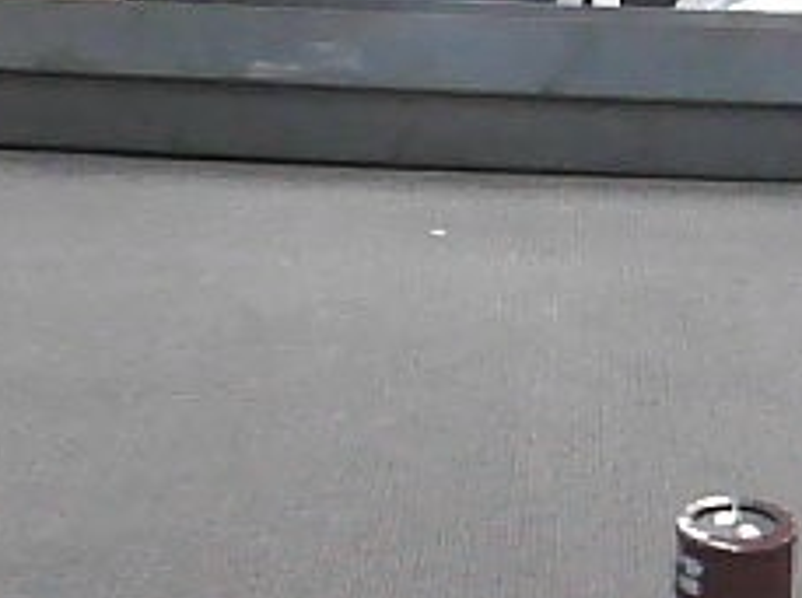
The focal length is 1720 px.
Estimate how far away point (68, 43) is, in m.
0.867
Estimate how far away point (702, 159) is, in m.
0.875
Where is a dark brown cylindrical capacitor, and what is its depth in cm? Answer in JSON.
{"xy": [737, 543], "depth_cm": 41.7}
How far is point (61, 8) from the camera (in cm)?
85.9
